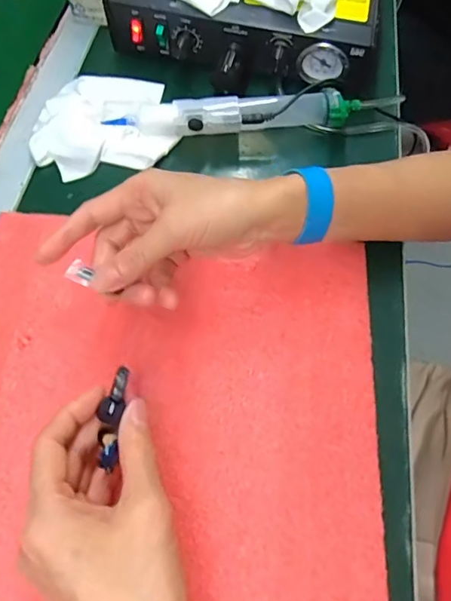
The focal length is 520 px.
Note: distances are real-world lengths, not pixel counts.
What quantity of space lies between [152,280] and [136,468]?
0.327 feet

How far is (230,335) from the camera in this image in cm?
34.9

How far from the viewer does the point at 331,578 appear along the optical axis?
0.987 ft

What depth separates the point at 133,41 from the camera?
430 millimetres

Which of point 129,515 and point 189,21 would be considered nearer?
point 129,515

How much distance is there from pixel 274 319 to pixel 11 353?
169 mm

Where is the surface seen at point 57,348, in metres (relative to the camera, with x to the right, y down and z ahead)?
(-0.106, 0.027, 0.345)

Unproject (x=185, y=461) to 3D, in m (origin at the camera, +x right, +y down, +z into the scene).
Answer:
(-0.022, 0.089, 0.322)

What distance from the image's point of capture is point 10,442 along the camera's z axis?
0.32m

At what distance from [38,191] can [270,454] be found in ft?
0.84

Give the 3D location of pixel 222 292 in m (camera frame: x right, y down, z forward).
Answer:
(-0.001, -0.008, 0.359)

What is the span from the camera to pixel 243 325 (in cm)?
35.1

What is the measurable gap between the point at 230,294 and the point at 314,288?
5.8cm

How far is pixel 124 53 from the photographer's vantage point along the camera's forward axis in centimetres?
45.1

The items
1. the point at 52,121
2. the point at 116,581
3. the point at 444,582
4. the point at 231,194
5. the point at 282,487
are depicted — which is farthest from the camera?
the point at 52,121

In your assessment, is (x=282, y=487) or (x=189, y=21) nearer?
(x=282, y=487)

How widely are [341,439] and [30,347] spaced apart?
201mm

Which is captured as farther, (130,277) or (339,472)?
(339,472)

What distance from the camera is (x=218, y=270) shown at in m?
0.36

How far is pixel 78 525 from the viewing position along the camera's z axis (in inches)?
9.65

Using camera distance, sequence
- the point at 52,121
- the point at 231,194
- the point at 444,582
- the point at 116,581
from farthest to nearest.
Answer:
the point at 52,121 > the point at 444,582 > the point at 231,194 > the point at 116,581

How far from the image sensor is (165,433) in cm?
32.9

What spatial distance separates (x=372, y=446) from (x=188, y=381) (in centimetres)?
11.7
